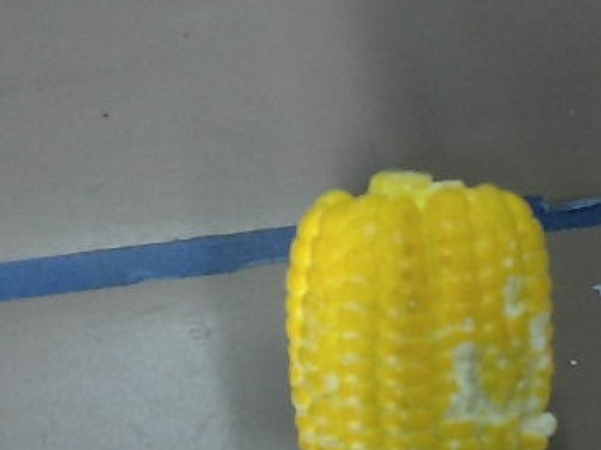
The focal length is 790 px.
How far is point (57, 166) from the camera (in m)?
0.22
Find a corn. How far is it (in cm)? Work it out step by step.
Position in the image: (420, 283)
Edges: (298, 429), (553, 419)
Size in pixels = sqrt((553 - 298)^2 + (429 - 419)^2) = 255 px
Real size ≈ 5.1 cm
Distance from the camera = focal length * real size / size in pixels = 790 * 5.1 / 255 = 15.8 cm
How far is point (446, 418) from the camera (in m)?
0.15
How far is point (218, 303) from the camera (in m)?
0.22
